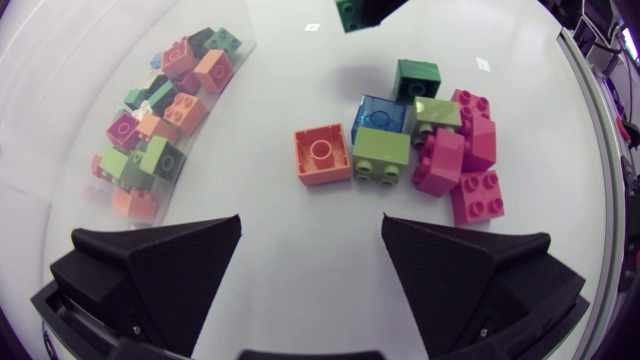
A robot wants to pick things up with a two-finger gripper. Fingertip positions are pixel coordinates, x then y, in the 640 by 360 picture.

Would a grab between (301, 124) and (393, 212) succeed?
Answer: Yes

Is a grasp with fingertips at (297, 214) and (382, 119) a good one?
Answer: No

